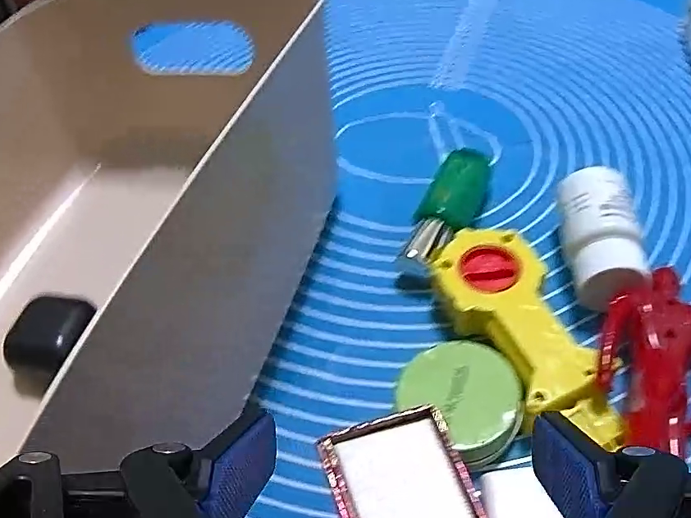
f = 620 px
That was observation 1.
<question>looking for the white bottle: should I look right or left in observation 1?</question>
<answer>right</answer>
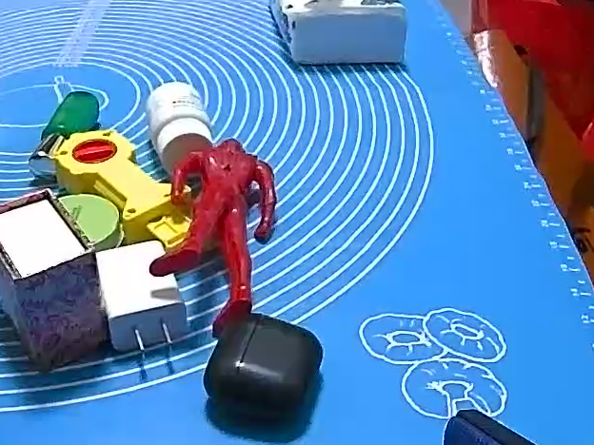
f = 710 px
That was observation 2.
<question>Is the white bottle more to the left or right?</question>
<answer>left</answer>
